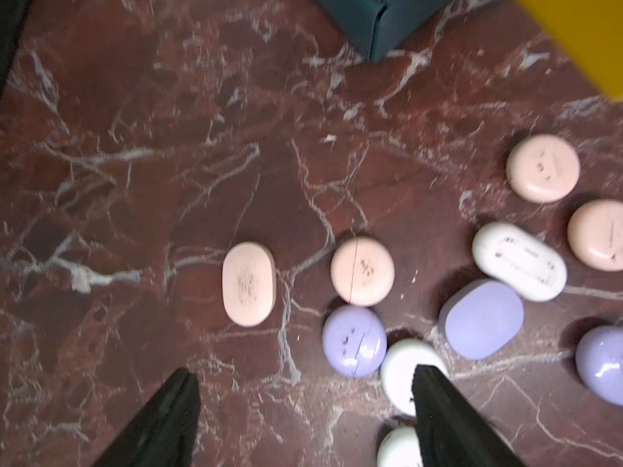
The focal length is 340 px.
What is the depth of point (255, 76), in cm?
30.7
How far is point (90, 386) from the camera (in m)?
0.292
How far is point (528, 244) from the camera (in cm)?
24.9
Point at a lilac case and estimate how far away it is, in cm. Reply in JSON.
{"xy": [481, 317], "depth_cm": 24.5}
